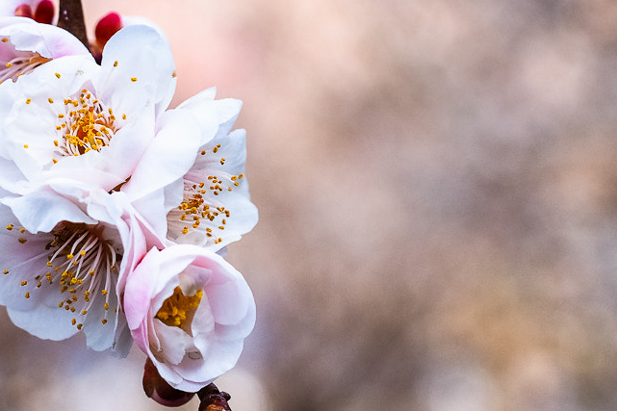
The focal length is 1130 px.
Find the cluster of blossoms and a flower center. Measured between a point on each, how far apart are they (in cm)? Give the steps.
Cluster of blossoms: pixel (102, 185), depth ≈ 13.3 cm
Flower center: pixel (80, 269), depth ≈ 14.5 cm
Offset across the image ≈ 1.0 cm
Depth offset = 14.5 - 13.3 = 1.2 cm
Total distance = √(offset across the image² + depth offset²) = √(1.0² + 1.2²) = 1.6 cm
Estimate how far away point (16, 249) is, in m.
0.142
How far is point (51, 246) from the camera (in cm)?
14.4
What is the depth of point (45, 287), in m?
0.144
